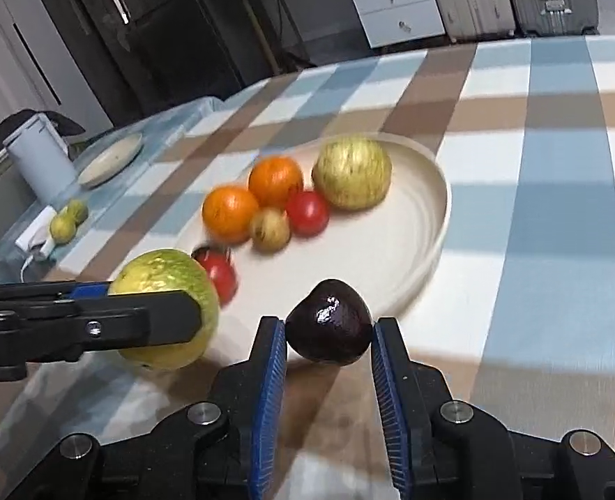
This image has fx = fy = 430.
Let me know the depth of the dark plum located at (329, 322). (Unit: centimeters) 11.8 centimeters
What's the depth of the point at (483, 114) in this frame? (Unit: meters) 0.326 meters
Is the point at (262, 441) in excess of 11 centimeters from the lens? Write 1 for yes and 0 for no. 0
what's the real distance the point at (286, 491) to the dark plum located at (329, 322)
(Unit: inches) 4.0 inches
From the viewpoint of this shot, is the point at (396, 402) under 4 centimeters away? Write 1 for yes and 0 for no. 0
